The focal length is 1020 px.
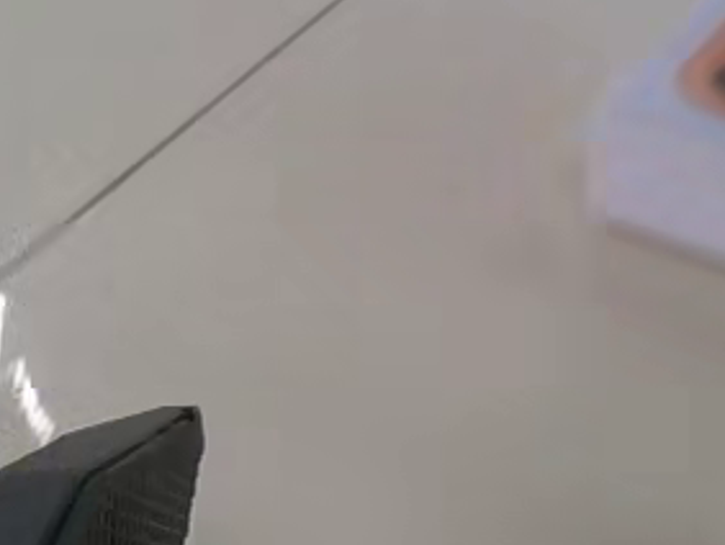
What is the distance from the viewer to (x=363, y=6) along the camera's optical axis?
307 millimetres

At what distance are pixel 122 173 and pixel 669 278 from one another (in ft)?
0.431

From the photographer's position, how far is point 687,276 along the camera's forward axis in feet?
0.658

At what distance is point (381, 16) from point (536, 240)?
0.378 feet

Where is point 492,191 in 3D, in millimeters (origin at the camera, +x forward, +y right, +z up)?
(229, 29, 18)

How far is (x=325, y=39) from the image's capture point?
29.3 cm

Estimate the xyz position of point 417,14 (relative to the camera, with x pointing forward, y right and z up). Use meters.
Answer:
(0.301, 0.017, 0.075)

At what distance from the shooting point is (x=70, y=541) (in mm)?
70

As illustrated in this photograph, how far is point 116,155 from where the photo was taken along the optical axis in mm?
257

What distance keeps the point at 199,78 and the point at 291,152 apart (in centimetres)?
4.9

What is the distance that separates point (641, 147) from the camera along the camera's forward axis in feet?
0.680

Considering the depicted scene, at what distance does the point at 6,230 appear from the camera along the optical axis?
23.7cm

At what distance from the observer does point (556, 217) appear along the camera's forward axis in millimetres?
219

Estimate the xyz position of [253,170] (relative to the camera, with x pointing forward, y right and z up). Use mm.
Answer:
(245, -25, 24)

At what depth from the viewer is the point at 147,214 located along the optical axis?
236 millimetres
